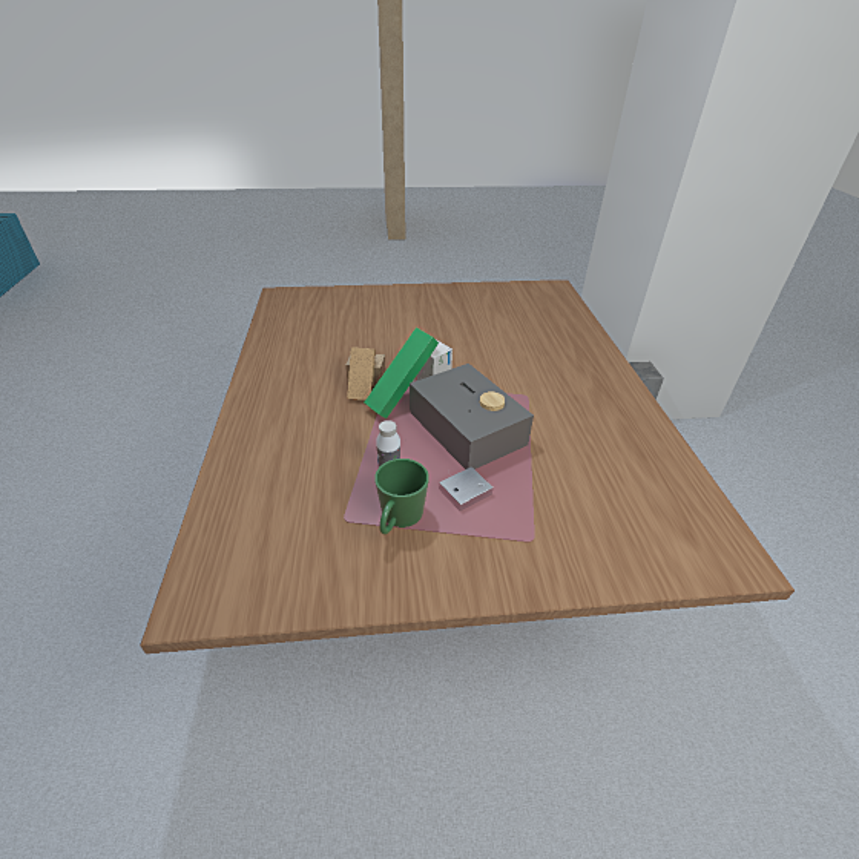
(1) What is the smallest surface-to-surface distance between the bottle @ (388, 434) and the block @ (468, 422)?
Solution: 9.9 centimetres
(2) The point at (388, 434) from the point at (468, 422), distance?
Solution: 15.8 centimetres
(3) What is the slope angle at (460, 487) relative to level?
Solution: 1°
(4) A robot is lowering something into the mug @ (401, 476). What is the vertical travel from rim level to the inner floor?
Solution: 7.8 centimetres
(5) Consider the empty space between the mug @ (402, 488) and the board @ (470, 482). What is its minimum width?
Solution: 4.4 centimetres
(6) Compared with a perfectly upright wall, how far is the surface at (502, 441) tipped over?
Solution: 0°
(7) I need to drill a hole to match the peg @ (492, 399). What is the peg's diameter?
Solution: 4.8 centimetres
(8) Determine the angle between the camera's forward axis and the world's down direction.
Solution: 50°
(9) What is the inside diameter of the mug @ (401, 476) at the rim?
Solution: 8.1 centimetres
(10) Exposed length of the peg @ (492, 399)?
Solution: 1.0 centimetres
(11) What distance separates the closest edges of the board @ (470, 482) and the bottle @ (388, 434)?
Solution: 8.4 centimetres
